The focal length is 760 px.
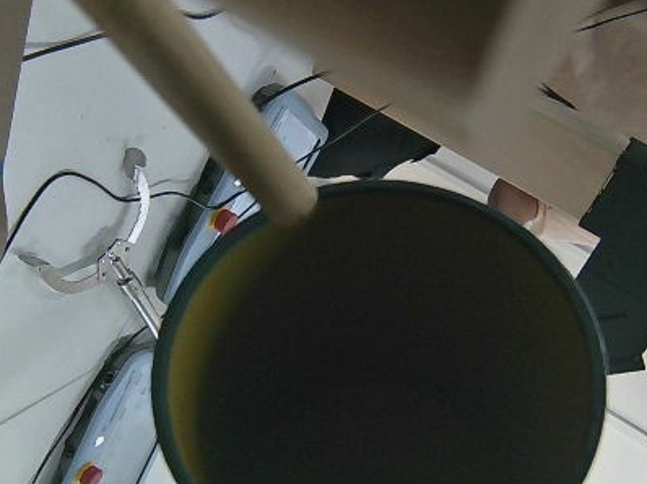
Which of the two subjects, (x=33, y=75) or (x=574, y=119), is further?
(x=574, y=119)

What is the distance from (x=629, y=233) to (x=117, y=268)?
58.7 centimetres

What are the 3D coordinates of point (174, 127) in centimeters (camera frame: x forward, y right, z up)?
(79.8, -15.3, 11.7)

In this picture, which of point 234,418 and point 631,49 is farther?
point 631,49

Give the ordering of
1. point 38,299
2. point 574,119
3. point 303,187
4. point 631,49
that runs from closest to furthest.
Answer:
1. point 303,187
2. point 38,299
3. point 574,119
4. point 631,49

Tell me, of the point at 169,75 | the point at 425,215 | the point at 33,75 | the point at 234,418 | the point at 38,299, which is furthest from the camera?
the point at 38,299

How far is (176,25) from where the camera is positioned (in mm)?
95

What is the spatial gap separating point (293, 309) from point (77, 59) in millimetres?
524

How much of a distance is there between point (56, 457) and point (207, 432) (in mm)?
890

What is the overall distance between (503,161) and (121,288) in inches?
18.91

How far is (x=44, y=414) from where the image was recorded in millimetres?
868

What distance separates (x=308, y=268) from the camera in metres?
0.151

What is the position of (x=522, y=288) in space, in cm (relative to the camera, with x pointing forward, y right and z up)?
(13.5, 3.6, -0.8)

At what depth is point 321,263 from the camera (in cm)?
15.1

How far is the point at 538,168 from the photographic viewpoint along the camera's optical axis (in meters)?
0.919

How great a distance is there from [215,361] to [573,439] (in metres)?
0.067

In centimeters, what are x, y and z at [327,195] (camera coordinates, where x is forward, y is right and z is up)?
(13.7, 0.1, 0.8)

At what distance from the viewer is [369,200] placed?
5.46 inches

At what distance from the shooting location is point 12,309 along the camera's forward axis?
71.6 cm

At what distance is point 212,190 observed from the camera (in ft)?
2.954

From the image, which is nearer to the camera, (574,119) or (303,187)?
(303,187)

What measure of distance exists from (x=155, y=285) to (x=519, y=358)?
0.822 metres

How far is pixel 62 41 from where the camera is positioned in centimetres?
59.7
